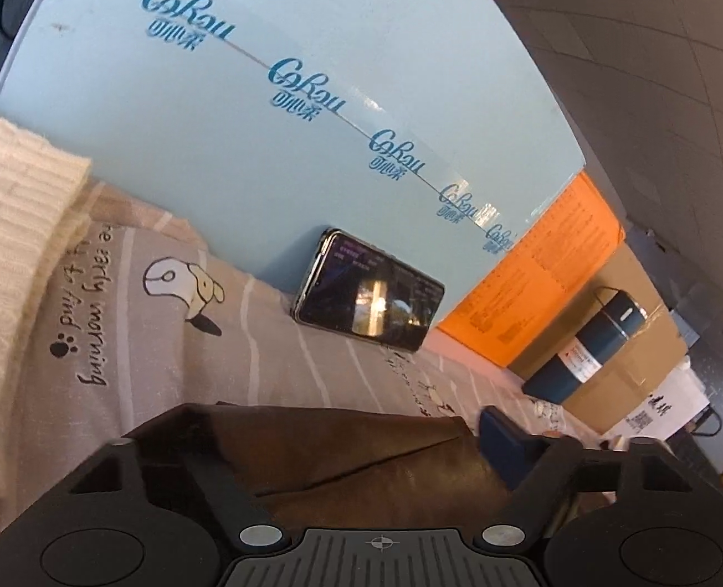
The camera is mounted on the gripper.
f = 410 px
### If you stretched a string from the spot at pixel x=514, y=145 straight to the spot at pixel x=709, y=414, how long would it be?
Roughly 325.4 centimeters

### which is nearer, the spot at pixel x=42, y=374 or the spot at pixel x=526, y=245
The spot at pixel x=42, y=374

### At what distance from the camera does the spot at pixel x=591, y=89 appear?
Roughly 314.8 centimeters

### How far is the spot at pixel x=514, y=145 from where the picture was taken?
Roughly 32.6 centimeters

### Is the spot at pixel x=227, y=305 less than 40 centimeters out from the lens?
Yep

